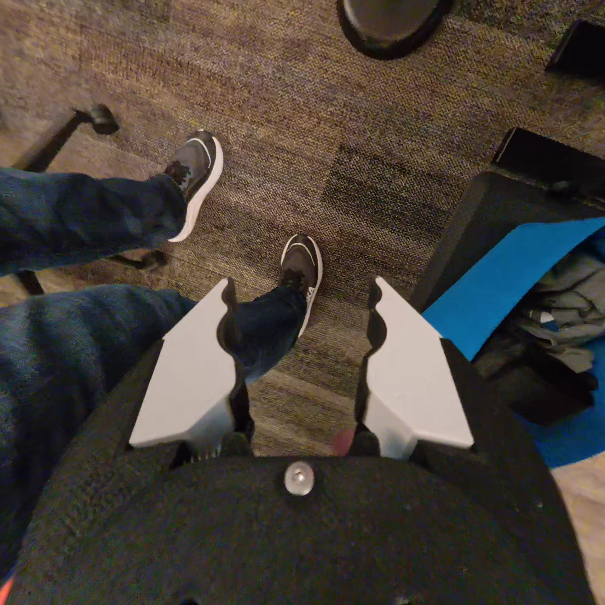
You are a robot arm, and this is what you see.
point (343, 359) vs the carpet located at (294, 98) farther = point (343, 359)
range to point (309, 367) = 84.1 cm
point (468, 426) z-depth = 6.2 cm
